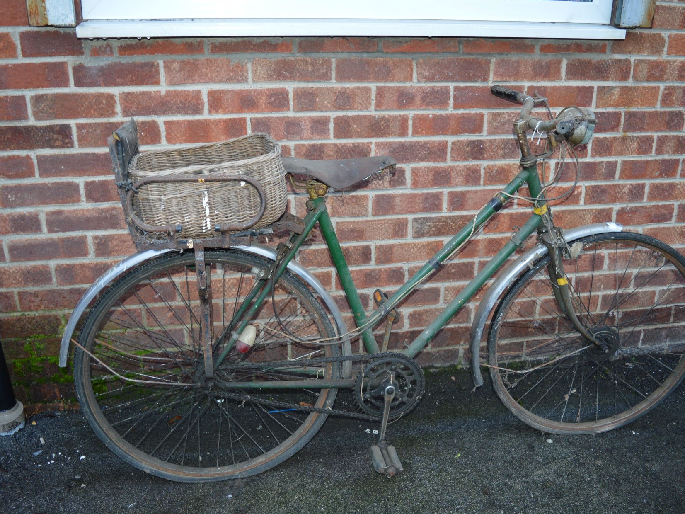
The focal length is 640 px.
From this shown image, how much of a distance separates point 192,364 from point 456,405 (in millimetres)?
1301

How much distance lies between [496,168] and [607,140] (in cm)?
58

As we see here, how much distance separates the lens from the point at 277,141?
281cm

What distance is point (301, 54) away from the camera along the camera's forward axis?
107 inches

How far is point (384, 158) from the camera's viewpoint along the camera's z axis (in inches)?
99.1

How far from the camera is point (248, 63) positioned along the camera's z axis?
270cm

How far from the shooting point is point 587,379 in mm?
3289

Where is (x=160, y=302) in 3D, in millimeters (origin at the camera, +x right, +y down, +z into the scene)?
(-855, 215, 3011)

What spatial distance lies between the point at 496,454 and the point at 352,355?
786mm

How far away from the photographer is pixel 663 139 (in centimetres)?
316

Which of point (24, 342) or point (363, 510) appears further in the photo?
point (24, 342)

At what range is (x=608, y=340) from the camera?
9.40 feet

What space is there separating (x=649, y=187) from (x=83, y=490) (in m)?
3.00

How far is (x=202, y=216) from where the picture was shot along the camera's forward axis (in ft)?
7.45

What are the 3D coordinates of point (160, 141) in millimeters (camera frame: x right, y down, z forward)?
(-775, -492, 2742)

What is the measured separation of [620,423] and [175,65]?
2563 mm

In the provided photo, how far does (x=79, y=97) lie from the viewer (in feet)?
8.69

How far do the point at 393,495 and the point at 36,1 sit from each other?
7.82 feet

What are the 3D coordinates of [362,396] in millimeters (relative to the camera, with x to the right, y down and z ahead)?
(84, 588, 2673)

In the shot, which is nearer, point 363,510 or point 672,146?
point 363,510

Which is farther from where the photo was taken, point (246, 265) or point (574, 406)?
point (574, 406)
